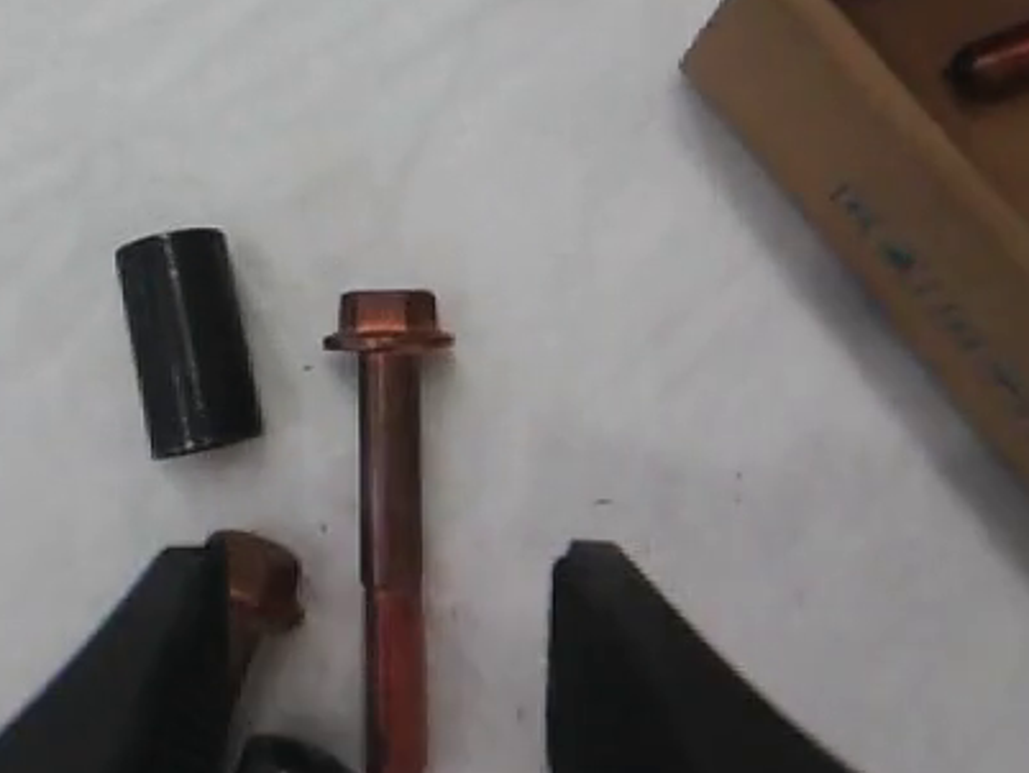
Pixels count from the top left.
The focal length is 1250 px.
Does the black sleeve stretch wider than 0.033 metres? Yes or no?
no
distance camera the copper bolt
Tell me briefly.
0.193 metres.
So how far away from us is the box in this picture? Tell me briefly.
Estimated at 0.171 metres.
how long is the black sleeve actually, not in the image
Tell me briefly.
around 0.034 metres
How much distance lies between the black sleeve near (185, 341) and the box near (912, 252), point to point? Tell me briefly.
Looks like 0.105 metres.
